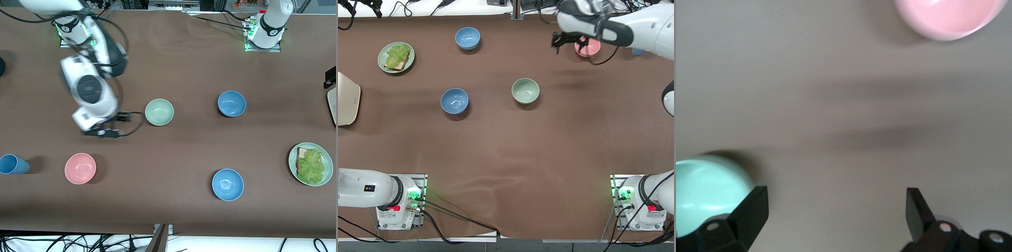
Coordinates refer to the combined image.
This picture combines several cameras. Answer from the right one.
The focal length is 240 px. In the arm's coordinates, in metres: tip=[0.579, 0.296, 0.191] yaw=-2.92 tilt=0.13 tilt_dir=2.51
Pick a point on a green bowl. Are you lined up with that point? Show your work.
Green bowl: at (695, 189)
Where the gripper would land: (835, 119)
Gap right in the image ≈ -0.206 m
Gap up in the image ≈ -0.094 m
Image right, in the arm's axes = (cos(yaw), sin(yaw)) = (cos(-2.92), sin(-2.92)) = (-0.976, -0.220)
Image up, in the arm's axes = (-sin(yaw), cos(yaw)) = (0.220, -0.976)
Move = gap right × image right + gap up × image up = -0.206 × (-0.976, -0.220) + (-0.094) × (0.220, -0.976) = (0.180, 0.137) m
Target = tip + move = (0.579, 0.296) + (0.180, 0.137) = (0.759, 0.433) m
Length of the move = √(0.180² + 0.137²) = 0.226 m
Lined up (within 0.02 m)? 0.226 ≥ 0.02, so no
